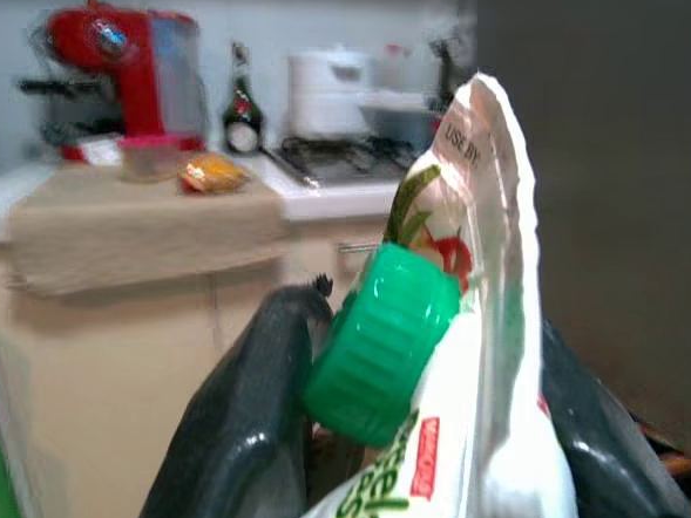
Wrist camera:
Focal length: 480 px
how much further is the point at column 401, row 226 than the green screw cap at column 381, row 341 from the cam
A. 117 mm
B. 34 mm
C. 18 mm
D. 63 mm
B
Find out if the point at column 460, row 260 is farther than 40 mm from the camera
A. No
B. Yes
B
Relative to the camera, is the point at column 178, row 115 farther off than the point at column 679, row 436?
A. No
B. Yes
B
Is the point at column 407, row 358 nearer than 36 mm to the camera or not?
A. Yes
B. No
B
